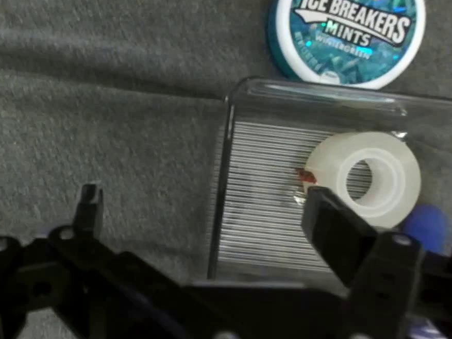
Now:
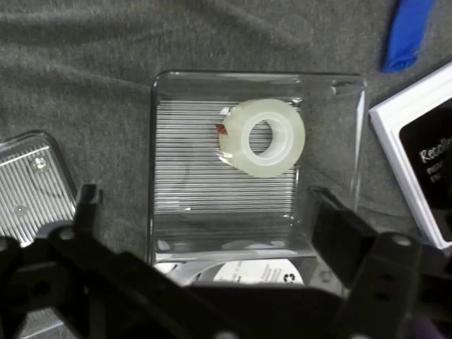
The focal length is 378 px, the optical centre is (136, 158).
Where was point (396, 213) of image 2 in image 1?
out of view
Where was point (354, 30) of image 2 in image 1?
hidden
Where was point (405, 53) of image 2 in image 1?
hidden
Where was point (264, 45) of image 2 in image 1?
hidden
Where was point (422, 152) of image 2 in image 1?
out of view
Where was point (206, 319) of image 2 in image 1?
on the gripper
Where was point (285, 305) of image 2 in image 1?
on the gripper
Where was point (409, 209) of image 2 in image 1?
out of view
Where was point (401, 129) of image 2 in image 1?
out of view
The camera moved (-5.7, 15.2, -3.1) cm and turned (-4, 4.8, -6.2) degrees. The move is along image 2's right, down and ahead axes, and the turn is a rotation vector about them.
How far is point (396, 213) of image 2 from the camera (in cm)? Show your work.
Match in image 1: out of view, so can't triangulate
Depth by eye ~ 29.9 cm
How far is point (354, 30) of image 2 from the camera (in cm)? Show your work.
Match in image 1: hidden, so can't triangulate
Depth by eye ~ 28.1 cm
